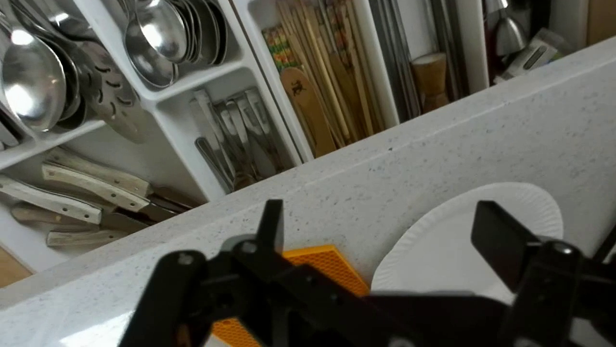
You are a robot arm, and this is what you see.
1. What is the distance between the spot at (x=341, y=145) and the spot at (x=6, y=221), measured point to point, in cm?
about 41.9 cm
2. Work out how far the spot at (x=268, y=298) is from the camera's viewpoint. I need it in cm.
about 9.6 cm
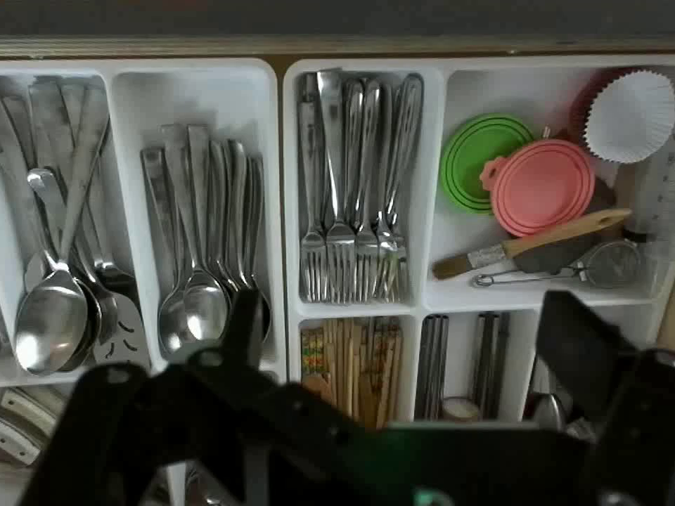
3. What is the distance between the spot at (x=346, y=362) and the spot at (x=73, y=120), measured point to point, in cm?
about 33.6 cm
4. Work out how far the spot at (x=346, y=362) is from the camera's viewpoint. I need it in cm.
about 53.0 cm
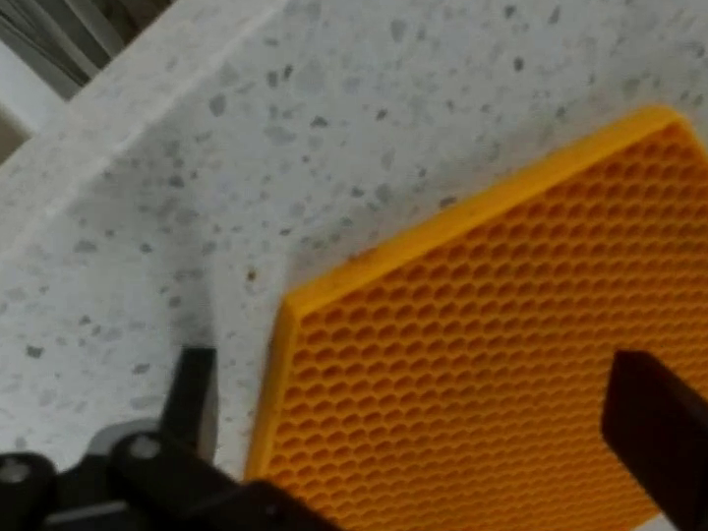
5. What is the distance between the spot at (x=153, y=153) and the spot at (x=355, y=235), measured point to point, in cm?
about 4.8 cm
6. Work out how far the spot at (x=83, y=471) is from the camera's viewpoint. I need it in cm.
about 11.0 cm
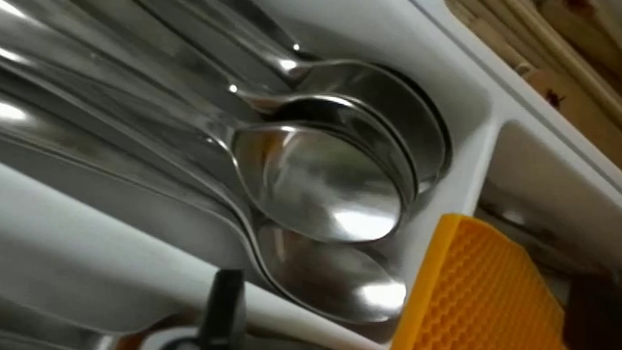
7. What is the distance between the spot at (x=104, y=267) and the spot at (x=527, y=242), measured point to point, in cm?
about 21.6 cm
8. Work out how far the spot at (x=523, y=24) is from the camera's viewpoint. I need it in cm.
about 31.3 cm
